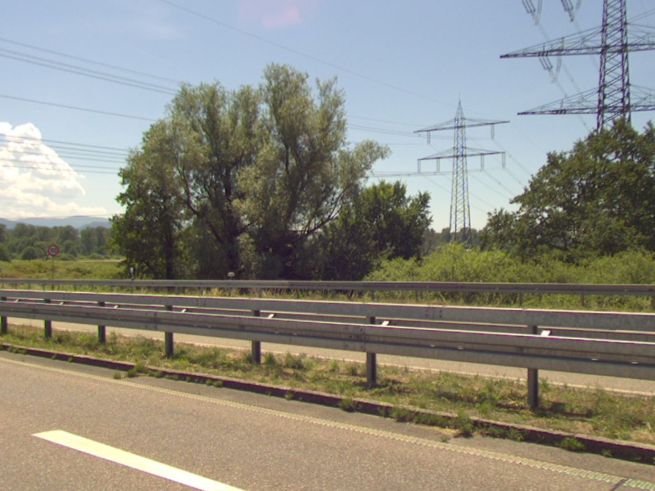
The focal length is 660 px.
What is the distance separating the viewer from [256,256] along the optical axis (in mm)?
41240

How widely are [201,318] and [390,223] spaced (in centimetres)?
4569

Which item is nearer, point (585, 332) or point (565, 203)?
point (585, 332)

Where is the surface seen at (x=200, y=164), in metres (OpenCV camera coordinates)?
(-8.20, -5.06, 42.67)

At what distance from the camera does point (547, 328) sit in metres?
6.04

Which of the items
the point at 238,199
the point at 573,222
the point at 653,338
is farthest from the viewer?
the point at 573,222

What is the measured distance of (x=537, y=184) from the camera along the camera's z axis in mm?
44528

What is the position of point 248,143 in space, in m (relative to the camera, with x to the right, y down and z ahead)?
(-5.19, -6.55, 43.60)

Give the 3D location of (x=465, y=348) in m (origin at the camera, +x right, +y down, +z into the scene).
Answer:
(1.38, 1.00, 6.61)

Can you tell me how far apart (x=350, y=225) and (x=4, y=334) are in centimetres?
3569

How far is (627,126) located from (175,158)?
2903cm

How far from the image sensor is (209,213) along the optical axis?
43106mm

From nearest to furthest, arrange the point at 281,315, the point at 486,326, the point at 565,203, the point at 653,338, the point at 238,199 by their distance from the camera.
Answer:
the point at 653,338 < the point at 486,326 < the point at 281,315 < the point at 238,199 < the point at 565,203

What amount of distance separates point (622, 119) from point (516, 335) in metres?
41.6

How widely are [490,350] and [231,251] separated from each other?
138 feet

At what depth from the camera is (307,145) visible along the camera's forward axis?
142ft

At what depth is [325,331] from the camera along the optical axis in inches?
308

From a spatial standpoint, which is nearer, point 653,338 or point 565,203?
point 653,338

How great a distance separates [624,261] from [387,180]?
2403cm

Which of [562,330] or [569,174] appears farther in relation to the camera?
[569,174]

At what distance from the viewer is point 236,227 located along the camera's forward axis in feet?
158

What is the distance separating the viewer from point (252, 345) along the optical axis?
32.6 feet

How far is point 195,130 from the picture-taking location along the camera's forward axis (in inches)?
1661
